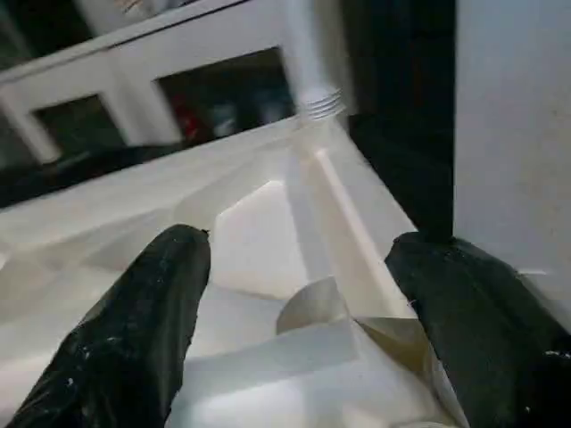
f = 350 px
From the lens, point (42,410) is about 51 millimetres away.
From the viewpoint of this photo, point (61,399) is 52 millimetres away.
